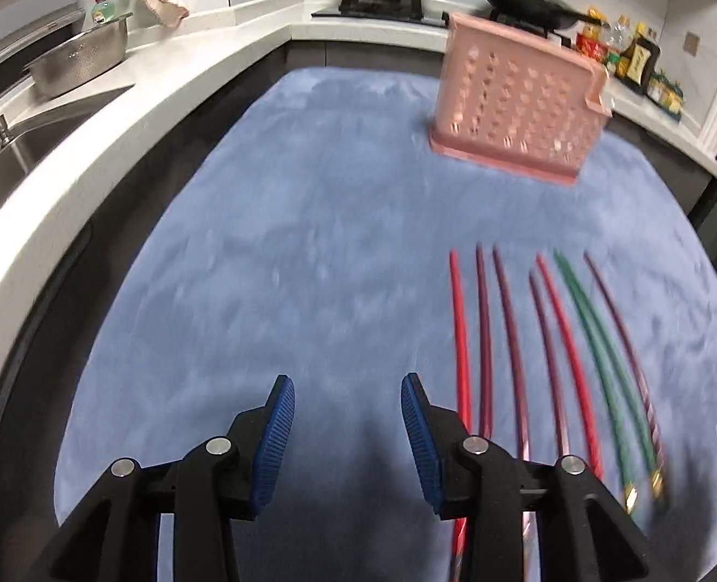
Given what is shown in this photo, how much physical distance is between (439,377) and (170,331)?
17.4 centimetres

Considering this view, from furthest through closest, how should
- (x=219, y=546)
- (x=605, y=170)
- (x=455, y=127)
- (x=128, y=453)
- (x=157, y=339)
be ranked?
(x=605, y=170) > (x=455, y=127) > (x=157, y=339) > (x=128, y=453) > (x=219, y=546)

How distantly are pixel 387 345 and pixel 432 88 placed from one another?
42.8 cm

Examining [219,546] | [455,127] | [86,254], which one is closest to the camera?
[219,546]

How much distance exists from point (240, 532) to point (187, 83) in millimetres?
436

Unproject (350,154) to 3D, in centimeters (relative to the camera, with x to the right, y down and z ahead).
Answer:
(-0.7, -13.6, 31.3)

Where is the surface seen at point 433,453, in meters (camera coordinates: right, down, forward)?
(0.020, 0.042, 0.077)

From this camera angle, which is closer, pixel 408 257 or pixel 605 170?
pixel 408 257

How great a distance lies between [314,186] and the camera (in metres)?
0.281

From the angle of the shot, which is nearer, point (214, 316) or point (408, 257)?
point (214, 316)

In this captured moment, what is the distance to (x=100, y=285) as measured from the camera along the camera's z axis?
0.823 ft

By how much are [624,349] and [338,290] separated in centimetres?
23.3

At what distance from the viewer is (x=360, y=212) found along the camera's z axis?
26.4 centimetres

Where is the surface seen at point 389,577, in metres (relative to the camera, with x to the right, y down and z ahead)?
(0.018, 0.147, 0.124)

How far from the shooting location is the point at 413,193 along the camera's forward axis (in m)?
0.282

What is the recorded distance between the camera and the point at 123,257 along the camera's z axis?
0.287m

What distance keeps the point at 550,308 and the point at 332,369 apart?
16.5 centimetres

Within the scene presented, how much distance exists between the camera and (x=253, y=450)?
0.250 ft

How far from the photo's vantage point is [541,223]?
274 mm

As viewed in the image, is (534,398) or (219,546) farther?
(534,398)

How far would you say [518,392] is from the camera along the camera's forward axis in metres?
0.184

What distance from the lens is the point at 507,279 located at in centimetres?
23.3

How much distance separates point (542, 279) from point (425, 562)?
21.4cm
